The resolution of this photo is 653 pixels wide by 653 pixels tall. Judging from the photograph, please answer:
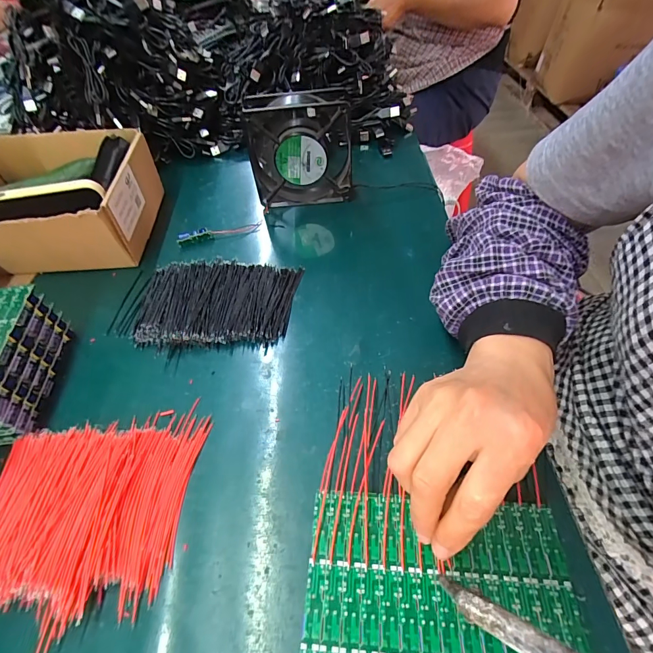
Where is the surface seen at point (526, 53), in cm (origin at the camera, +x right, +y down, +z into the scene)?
(108.2, -147.8, 200.7)

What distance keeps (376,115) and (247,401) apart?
0.447 metres

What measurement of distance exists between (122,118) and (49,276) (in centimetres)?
24.8

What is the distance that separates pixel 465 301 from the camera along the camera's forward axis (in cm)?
29.9

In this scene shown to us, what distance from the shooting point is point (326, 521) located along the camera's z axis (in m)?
0.243

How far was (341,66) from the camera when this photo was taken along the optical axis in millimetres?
536

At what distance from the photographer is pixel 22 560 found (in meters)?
0.236

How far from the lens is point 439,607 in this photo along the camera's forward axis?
0.210 metres

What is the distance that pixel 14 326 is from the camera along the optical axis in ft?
1.006

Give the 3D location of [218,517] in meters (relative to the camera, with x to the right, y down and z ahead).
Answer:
(-0.076, 0.135, 0.262)

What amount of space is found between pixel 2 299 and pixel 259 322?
0.725 ft

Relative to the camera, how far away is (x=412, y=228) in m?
0.449

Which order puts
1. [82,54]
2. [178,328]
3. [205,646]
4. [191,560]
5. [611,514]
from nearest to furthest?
1. [205,646]
2. [191,560]
3. [611,514]
4. [178,328]
5. [82,54]

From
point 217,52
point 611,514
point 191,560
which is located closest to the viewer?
point 191,560

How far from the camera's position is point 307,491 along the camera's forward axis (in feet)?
0.873

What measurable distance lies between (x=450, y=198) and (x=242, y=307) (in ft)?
2.429

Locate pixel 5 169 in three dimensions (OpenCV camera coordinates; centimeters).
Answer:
(-41.8, -20.5, 48.3)

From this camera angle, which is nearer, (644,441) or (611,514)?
(644,441)

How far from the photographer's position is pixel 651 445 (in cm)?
23.4

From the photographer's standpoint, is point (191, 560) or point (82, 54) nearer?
point (191, 560)

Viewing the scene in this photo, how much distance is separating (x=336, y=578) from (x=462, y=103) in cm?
107.7

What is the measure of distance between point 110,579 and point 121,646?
3.6 cm

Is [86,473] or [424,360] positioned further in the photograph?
[424,360]
